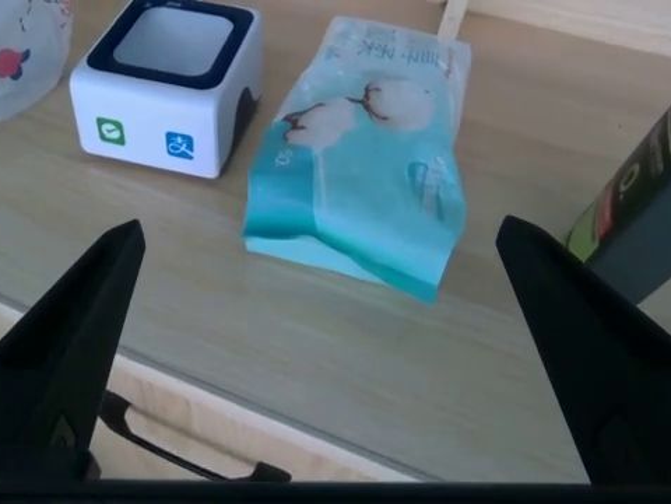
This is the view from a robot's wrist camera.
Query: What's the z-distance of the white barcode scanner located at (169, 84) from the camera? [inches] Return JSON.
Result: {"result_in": 10.3}
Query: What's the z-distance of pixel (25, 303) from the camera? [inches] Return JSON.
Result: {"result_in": 9.0}
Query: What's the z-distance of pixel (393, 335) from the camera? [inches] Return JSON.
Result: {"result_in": 9.6}
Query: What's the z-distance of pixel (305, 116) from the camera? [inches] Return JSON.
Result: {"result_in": 10.1}
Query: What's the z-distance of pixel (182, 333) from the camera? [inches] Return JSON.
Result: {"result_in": 9.0}
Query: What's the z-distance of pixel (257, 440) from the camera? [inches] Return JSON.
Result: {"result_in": 9.4}
